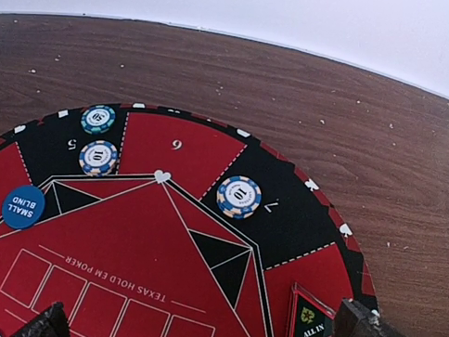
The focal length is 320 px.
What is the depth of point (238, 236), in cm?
27.4
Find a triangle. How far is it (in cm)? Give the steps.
Location: (216, 251)
Edge pixels: (210, 268), (219, 239)
Size in the image = √((219 − 210)² + (268 − 239)²) = 30 px
Real size ≈ 2.7 cm
Depth = focal length × real size ÷ size in the image = 320 × 2.7 ÷ 30 = 28.8 cm
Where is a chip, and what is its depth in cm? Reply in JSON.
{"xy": [98, 156], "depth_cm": 30.8}
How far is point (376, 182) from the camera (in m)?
0.322
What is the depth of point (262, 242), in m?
0.271
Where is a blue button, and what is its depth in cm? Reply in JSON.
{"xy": [22, 209], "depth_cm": 27.0}
